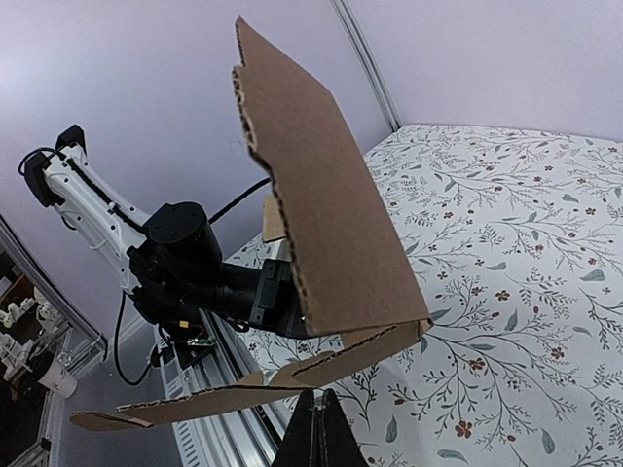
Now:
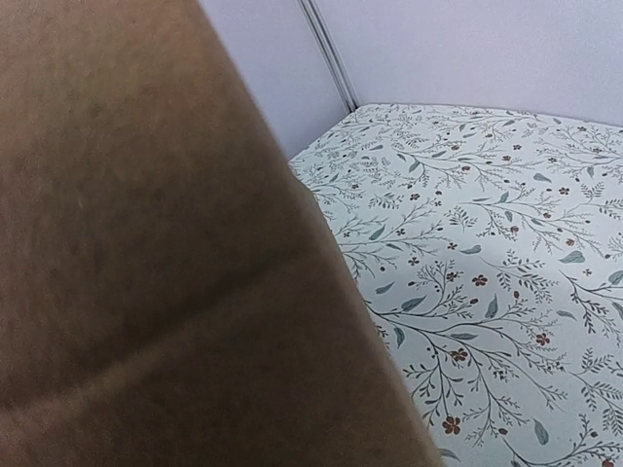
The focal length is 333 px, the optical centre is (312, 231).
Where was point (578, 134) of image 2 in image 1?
[609, 155]
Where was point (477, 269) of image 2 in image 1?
[501, 284]
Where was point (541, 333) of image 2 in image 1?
[556, 347]
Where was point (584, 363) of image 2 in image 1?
[596, 378]
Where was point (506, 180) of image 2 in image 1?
[535, 200]
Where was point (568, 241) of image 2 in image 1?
[591, 260]
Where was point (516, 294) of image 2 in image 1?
[536, 309]
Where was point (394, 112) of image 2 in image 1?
[434, 132]
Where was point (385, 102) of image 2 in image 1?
[427, 123]
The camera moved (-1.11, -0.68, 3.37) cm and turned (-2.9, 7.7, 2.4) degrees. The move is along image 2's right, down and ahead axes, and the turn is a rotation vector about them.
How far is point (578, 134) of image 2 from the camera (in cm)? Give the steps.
In image 1: (609, 155)
Lens distortion: too large to triangulate
Depth ≈ 43.7 cm
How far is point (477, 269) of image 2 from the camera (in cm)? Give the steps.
In image 1: (501, 284)
Lens distortion: too large to triangulate
Depth ≈ 36.1 cm
